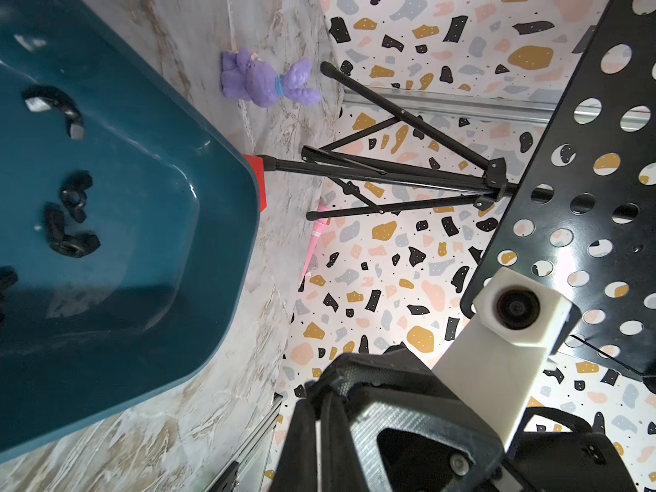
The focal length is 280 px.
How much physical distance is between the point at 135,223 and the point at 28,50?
102 millimetres

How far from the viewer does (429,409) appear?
0.341 ft

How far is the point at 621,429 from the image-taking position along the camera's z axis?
56.4 cm

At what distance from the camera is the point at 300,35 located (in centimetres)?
37.6

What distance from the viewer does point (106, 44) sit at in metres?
0.108

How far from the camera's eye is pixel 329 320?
667 millimetres

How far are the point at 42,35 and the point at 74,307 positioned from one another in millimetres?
139

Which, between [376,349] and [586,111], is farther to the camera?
[376,349]

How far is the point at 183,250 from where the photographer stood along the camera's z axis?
249 mm

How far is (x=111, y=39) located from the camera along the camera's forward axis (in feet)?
0.352

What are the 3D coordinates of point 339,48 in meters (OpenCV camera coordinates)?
(0.021, -0.357, 0.549)

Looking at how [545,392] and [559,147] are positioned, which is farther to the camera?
[545,392]

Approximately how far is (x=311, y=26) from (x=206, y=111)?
0.254 metres

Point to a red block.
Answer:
[261,187]

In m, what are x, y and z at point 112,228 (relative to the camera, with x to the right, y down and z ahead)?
(-0.147, -0.011, 0.183)

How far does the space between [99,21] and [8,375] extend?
0.170 m

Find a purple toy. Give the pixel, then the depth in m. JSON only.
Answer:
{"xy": [266, 81], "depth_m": 0.239}

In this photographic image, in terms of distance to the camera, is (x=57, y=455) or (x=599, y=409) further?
(x=599, y=409)

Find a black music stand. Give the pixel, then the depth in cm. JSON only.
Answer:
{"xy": [611, 213], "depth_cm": 33.0}

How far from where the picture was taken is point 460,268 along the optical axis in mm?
617
